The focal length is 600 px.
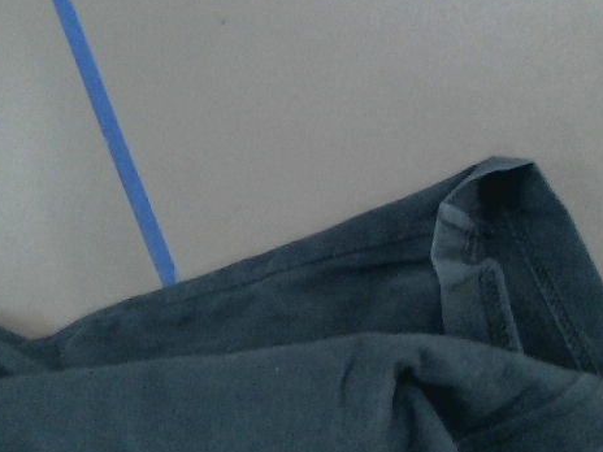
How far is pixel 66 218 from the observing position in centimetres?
29.3

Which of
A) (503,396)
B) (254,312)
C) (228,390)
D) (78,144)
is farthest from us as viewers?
(78,144)

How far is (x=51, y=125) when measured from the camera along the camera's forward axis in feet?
0.976

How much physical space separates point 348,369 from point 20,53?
0.233 meters

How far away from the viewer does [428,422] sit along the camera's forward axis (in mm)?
198

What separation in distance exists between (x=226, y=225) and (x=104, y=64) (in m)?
0.101

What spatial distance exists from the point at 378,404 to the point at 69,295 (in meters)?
0.171

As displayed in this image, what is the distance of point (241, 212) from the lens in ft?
0.871

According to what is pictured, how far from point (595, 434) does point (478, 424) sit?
0.036 metres

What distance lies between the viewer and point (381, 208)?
9.55 inches

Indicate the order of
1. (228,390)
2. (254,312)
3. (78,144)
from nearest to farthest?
1. (228,390)
2. (254,312)
3. (78,144)

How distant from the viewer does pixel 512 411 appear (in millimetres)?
200

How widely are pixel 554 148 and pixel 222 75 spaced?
0.143 meters

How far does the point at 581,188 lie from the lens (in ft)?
0.738

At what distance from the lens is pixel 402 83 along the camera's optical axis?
9.67 inches

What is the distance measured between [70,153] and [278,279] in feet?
0.410

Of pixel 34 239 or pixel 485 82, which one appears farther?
pixel 34 239

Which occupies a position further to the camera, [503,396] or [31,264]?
[31,264]

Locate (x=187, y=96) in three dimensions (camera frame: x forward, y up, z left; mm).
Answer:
(275, 59, 52)

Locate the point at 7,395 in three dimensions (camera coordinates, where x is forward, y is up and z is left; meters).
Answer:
(0.259, -0.074, 0.128)

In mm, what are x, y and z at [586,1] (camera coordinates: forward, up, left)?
(226, 84, -106)

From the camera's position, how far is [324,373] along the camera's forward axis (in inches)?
8.14

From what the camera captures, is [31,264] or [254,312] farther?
[31,264]
